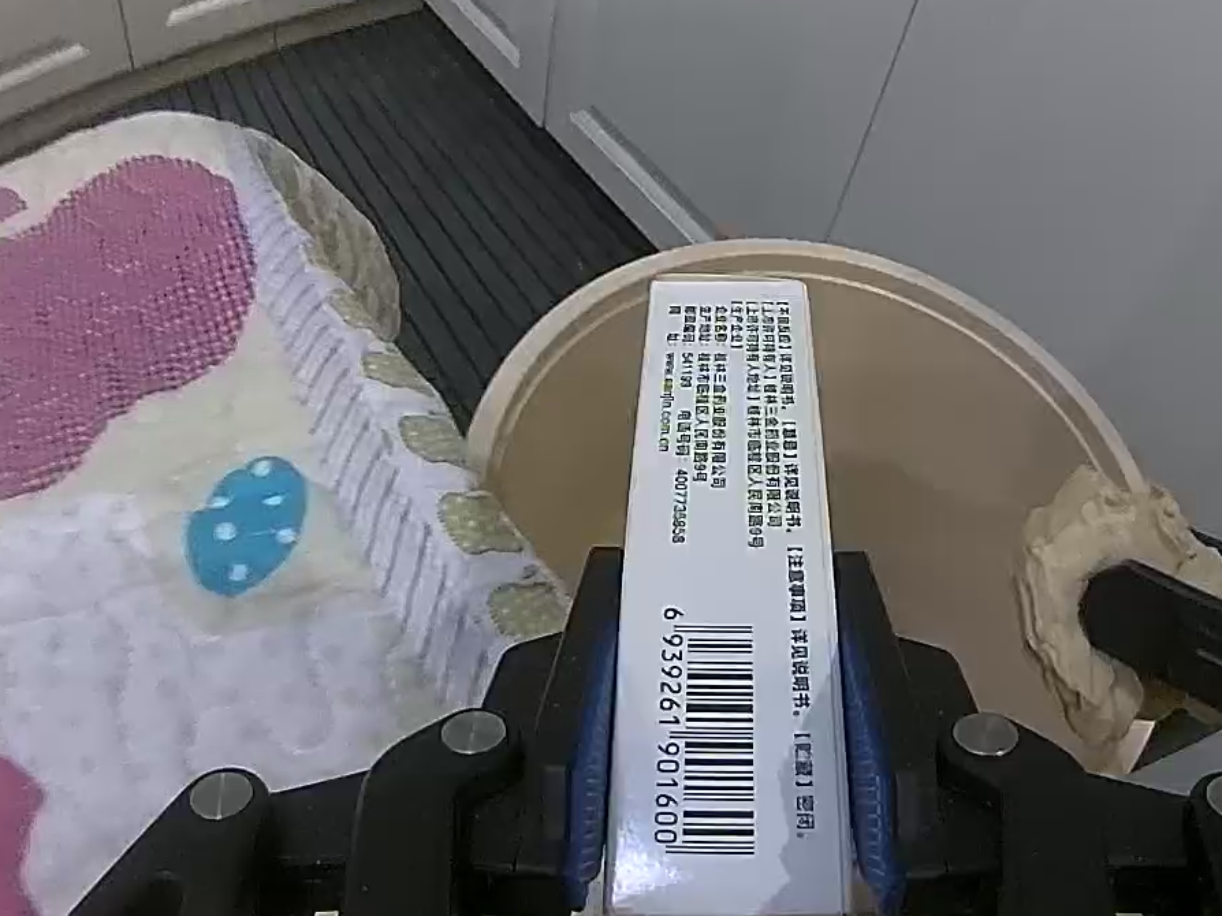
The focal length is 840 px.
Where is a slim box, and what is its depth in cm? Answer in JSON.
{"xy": [725, 788], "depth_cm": 8.8}
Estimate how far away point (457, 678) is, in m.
0.159
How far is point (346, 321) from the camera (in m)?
0.213
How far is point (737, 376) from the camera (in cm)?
12.9
